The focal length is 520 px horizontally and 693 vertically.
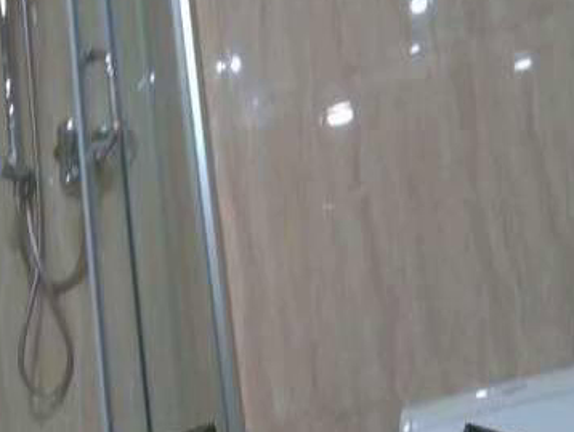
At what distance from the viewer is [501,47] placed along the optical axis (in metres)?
1.252

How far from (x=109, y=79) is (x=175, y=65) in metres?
0.412

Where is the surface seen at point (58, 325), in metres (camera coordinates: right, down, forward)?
(-0.596, 0.216, 1.388)

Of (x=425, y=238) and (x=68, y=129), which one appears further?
(x=68, y=129)

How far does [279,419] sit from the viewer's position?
1.238m

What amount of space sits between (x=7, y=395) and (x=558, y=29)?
1.554m

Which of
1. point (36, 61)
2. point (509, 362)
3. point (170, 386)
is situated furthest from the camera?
point (36, 61)

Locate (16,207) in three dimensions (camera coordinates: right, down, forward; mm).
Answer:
(-733, -14, 1464)

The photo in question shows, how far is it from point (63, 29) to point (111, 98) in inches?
24.80

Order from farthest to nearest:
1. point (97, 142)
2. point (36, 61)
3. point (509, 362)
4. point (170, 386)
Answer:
point (36, 61) → point (170, 386) → point (509, 362) → point (97, 142)

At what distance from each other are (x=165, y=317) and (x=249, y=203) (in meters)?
0.304

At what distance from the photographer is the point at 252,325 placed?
1.285m

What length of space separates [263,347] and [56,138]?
2.329ft

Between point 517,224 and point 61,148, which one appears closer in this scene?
point 517,224

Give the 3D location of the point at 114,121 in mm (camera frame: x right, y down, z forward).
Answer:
(-307, -127, 968)

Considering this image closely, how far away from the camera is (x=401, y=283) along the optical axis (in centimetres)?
122.3

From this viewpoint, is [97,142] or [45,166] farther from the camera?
[45,166]

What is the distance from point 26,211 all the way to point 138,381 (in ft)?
2.470

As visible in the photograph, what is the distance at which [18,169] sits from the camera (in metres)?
1.405

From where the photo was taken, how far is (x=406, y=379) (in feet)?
3.893

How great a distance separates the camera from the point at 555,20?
1231 mm

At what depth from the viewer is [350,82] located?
132.3cm

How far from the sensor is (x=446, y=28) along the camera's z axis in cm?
128.8
